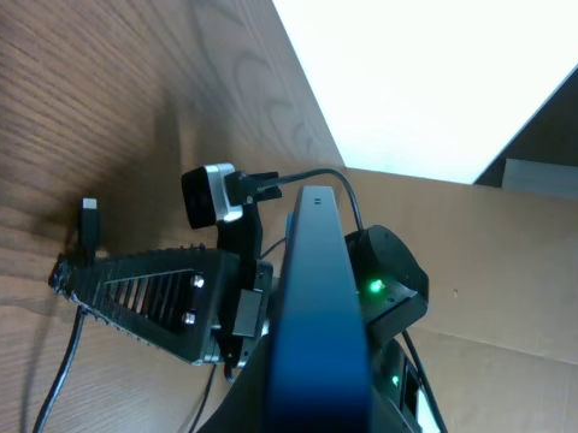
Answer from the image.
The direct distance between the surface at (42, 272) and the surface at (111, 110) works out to 10.6 centimetres.
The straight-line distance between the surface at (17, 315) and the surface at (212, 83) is 24.1 centimetres.
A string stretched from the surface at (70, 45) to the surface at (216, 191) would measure 11.3 centimetres.
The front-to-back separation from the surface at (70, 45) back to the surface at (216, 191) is 4.3 centimetres.
